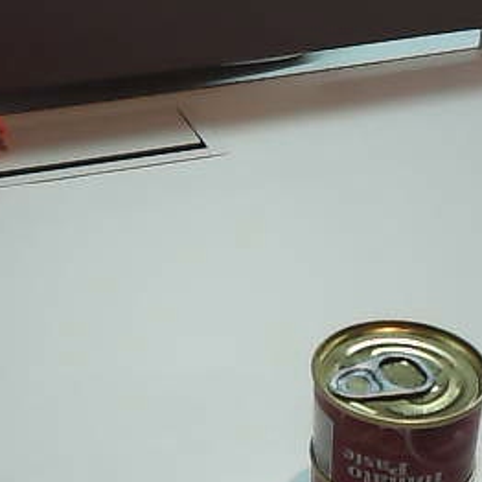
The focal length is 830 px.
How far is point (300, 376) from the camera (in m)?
0.39
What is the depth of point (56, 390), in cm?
38.6
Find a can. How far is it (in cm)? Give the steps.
Position in the image: (400, 385)
Edges: (311, 451), (473, 455)
Span in pixels = √((473 - 311)² + (455 - 451)²) = 162 px
True span ≈ 4.9 cm
Distance = focal length · true span / span in pixels = 830 · 4.9 / 162 = 25.1 cm
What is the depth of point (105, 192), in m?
0.57
